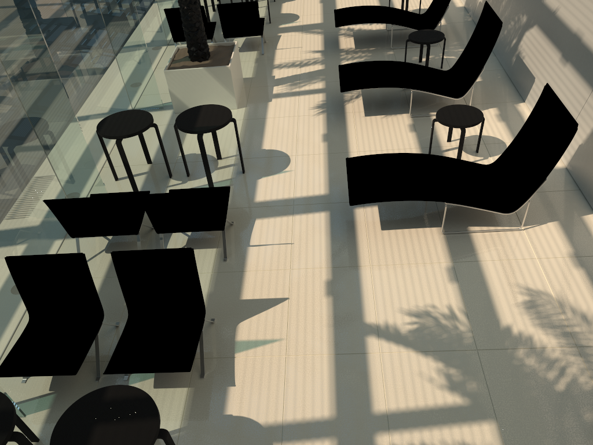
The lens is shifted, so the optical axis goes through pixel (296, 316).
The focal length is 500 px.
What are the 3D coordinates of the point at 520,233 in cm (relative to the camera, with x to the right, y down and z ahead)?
(235, -87, 530)

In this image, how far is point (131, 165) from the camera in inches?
273

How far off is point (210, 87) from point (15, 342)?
4827 millimetres

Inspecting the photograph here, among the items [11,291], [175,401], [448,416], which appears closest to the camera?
[448,416]

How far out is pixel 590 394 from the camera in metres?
3.94

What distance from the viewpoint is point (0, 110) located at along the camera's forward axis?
4818 millimetres

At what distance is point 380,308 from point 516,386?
4.43ft

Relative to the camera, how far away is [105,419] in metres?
3.22

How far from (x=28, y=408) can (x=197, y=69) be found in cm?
547

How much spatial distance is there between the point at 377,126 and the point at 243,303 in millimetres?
3746

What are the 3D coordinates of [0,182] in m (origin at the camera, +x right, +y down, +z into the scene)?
(-2.81, -1.27, 4.78)

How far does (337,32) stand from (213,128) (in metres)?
5.43

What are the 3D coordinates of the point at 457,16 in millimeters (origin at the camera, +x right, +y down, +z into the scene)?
(3139, -5836, 9827)

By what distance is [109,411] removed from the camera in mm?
3262

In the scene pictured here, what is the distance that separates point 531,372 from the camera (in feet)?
13.5

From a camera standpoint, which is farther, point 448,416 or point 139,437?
point 448,416

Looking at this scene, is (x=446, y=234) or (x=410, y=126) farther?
(x=410, y=126)

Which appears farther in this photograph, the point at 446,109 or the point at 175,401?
the point at 446,109

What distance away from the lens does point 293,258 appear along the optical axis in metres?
5.33

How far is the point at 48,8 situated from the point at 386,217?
4.51 metres

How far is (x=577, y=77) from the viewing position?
6.03 meters

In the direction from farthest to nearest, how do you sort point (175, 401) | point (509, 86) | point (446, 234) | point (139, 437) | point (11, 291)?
point (509, 86), point (446, 234), point (11, 291), point (175, 401), point (139, 437)

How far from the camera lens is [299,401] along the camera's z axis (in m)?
4.11
